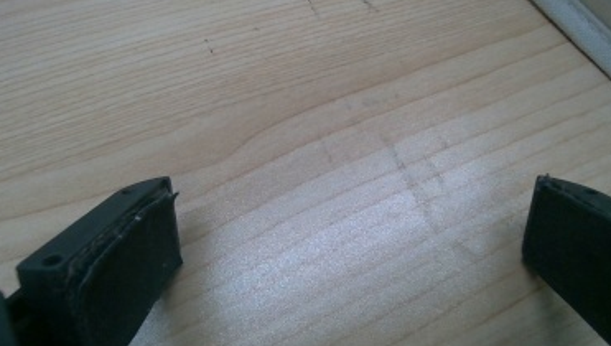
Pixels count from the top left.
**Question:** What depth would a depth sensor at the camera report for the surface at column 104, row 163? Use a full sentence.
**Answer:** The estimated depth of the surface at column 104, row 163 from the camera is 11.1 cm.

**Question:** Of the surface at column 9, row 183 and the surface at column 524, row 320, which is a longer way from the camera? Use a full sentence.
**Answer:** Comparing the surface at column 524, row 320 and the surface at column 9, row 183, the more distant object is the surface at column 9, row 183.

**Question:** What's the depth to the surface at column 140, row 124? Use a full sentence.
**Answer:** The surface at column 140, row 124 lies at roughly 11.7 cm from the camera.

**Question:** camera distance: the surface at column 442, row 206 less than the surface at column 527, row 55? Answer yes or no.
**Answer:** yes

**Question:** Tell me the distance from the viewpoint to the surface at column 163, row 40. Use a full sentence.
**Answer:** Along the camera's viewing axis, the surface at column 163, row 40 is 13.3 cm out.

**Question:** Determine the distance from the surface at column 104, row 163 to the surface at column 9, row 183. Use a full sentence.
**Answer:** Going straight from the surface at column 104, row 163 to the surface at column 9, row 183 covers 2.8 cm.

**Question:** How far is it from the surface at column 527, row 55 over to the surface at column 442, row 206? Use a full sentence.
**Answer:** In the real scene, the surface at column 527, row 55 and the surface at column 442, row 206 are separated by 7.0 cm, point to point.

